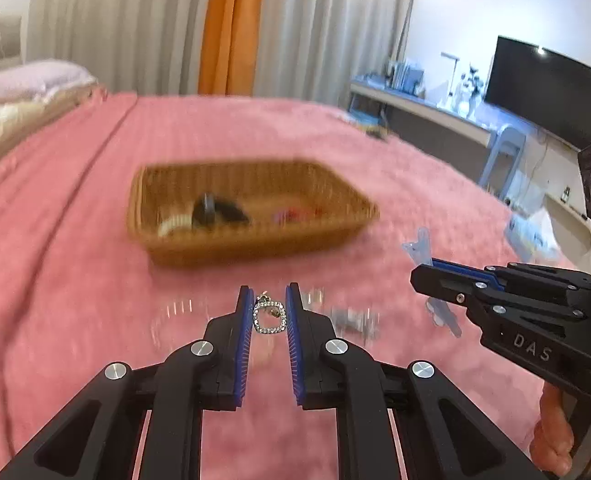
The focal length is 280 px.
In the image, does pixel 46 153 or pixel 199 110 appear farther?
pixel 199 110

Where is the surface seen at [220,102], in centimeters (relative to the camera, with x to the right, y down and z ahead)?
(-33.8, -63.0, 115.0)

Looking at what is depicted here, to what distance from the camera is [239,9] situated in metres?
1.47

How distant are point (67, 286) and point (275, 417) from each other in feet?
0.77

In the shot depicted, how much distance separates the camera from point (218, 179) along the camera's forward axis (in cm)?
39.1

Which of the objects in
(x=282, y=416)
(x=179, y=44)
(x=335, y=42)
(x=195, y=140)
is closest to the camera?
(x=282, y=416)

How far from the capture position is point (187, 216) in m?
0.35

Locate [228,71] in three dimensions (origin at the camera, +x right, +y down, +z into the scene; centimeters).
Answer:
(-46.4, -120.4, 171.4)

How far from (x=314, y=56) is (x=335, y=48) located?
20.9 cm

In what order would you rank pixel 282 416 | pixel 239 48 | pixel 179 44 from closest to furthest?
pixel 282 416 → pixel 179 44 → pixel 239 48

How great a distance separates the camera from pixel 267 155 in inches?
23.74

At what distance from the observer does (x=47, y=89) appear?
49.7 cm

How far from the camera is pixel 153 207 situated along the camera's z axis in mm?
323

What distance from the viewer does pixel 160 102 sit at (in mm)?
1024

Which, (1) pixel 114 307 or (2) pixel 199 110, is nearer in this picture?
(1) pixel 114 307

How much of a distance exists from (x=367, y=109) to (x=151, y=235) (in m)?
2.52

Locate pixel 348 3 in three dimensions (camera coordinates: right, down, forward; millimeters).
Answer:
(496, -1921, 1678)

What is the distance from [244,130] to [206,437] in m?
0.76

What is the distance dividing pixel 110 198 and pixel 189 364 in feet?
1.29

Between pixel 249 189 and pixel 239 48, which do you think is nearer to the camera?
pixel 249 189

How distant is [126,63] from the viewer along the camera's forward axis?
1.38 meters

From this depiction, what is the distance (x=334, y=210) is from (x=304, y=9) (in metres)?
2.11

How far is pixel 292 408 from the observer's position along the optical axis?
18.3cm
